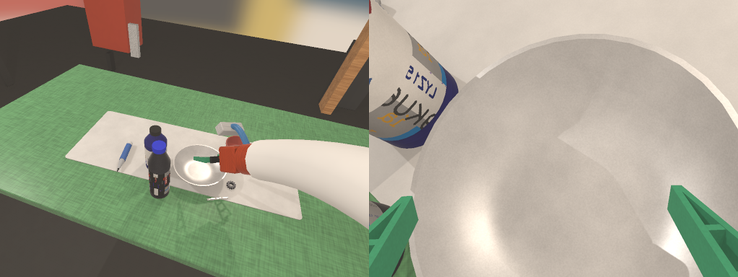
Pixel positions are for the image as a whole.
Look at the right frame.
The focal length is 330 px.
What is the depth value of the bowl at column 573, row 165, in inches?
7.0 in
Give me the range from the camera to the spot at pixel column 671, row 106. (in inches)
6.3 in
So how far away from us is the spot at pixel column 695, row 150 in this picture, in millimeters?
153 mm
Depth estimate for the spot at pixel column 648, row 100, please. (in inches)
6.6 in
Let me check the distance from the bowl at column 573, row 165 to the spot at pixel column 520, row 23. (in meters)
0.112 m
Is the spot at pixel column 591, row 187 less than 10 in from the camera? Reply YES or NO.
YES
